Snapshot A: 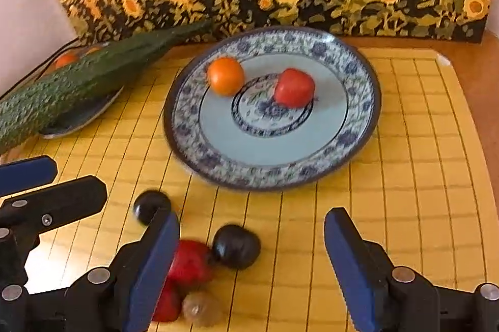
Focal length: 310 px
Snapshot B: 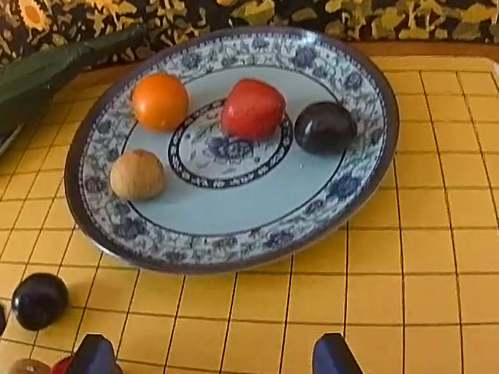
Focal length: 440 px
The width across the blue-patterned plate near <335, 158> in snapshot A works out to 17.3 cm.
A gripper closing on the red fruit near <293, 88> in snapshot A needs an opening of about 3.0 cm.
